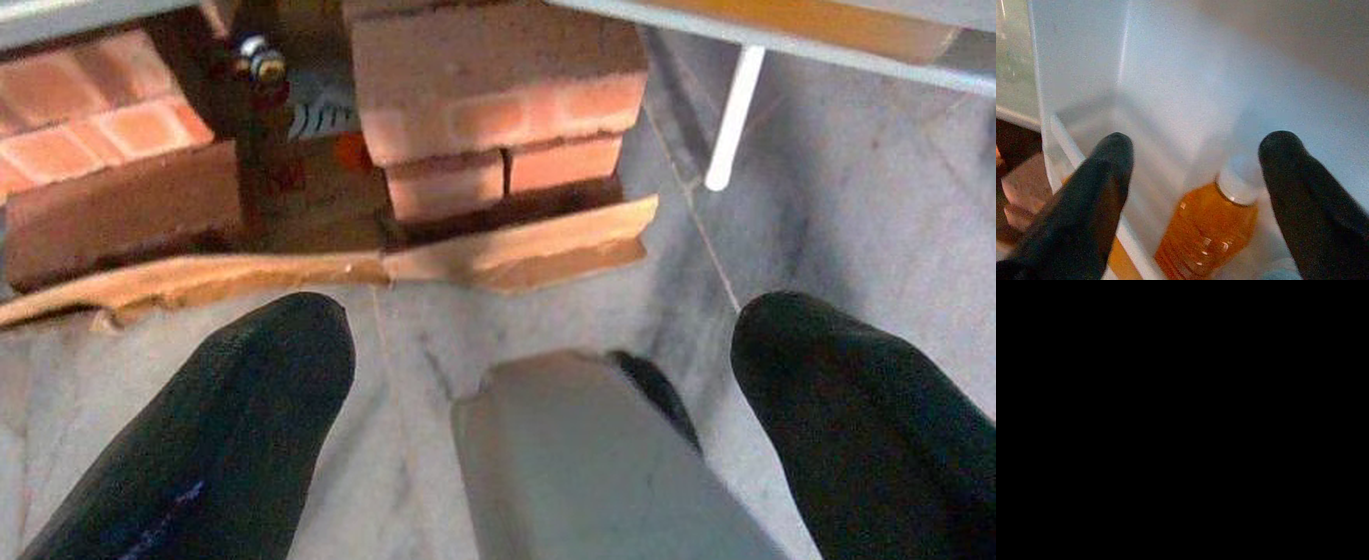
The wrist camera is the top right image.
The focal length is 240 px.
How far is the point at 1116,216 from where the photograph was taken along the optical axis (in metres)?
0.077

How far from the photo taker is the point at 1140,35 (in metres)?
0.224

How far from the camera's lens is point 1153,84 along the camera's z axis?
9.15 inches

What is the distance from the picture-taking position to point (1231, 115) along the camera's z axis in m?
0.176

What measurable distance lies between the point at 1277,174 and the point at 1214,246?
9.3cm

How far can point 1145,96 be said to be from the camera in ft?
0.810

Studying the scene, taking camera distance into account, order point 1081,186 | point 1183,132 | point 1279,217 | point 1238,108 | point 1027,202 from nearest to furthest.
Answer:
point 1081,186 < point 1279,217 < point 1238,108 < point 1183,132 < point 1027,202

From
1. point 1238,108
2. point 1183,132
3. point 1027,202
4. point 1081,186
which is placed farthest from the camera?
point 1027,202

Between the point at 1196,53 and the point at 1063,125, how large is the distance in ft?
0.583

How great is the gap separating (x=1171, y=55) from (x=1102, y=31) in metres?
0.084

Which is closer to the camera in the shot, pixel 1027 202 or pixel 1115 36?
pixel 1115 36

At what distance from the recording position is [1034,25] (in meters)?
0.202

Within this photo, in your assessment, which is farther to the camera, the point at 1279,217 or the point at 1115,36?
the point at 1115,36

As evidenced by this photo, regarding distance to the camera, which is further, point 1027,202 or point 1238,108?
point 1027,202

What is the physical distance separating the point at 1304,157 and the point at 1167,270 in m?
0.149

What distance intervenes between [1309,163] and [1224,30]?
0.119 metres

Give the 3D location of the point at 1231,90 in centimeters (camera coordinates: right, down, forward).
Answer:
(3.6, -3.4, 16.9)

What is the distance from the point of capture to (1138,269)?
0.171 meters

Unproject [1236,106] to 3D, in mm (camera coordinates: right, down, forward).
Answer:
(39, -23, 170)

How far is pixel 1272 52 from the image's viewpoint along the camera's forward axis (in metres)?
0.140

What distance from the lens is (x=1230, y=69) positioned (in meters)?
0.166

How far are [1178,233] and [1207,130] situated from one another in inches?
3.32

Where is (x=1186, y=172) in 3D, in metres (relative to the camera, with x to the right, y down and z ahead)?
(0.004, 0.035, 0.230)
